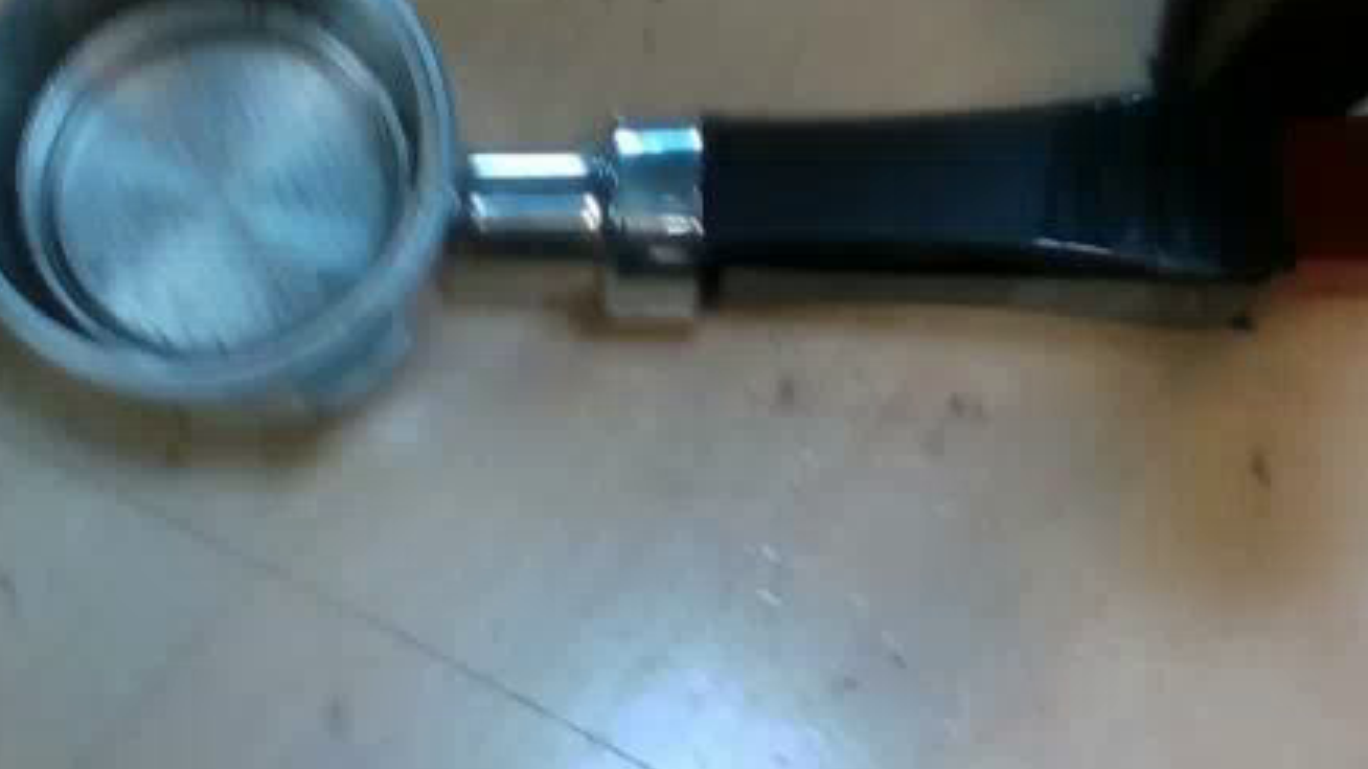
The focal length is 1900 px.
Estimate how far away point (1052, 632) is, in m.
0.244
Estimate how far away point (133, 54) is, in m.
0.230
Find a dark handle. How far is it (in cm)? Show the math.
Location: (1118, 189)
Endpoints: (707, 189), (1281, 189)
Size in pixels = 1281 - 707 = 574 px
True size ≈ 6.9 cm
Depth = focal length · true size / size in pixels = 1900 · 6.9 / 574 = 22.8 cm
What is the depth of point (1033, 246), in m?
0.234
